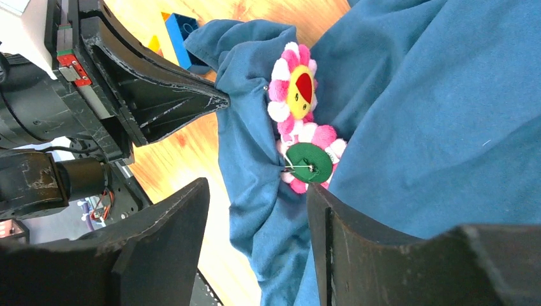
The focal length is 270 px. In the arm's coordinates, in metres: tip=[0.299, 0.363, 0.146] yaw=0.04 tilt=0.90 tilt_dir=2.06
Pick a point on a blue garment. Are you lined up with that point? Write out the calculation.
Blue garment: pixel (429, 76)
Spot straight below the gripper: (310, 165)
Error right in the image ~ 0.080 m
Error up in the image ~ 0.063 m
Image right, in the arm's axes = (cos(yaw), sin(yaw)) = (cos(0.04), sin(0.04)) = (0.999, 0.040)
Image up, in the arm's axes = (-sin(yaw), cos(yaw)) = (-0.040, 0.999)
Move = error right * image right + error up * image up = 0.080 * (0.999, 0.040) + 0.063 * (-0.040, 0.999) = (0.077, 0.066) m
Target = tip + move = (0.299, 0.363) + (0.077, 0.066) = (0.376, 0.429) m
Length of the move = sqrt(0.077**2 + 0.066**2) = 0.101 m
Lined up (within 0.02 m)? 0.101 >= 0.02, so no
